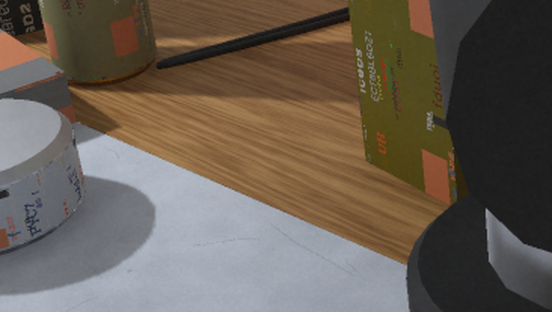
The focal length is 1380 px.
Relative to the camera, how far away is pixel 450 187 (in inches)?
20.72

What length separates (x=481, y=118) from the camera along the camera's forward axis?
34.8 centimetres

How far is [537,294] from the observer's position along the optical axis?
1.319 ft

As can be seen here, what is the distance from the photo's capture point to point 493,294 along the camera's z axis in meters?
0.411

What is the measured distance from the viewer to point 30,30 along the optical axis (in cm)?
76.3

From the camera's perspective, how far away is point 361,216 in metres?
0.534

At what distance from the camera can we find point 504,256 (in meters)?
0.409

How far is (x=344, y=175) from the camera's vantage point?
566mm
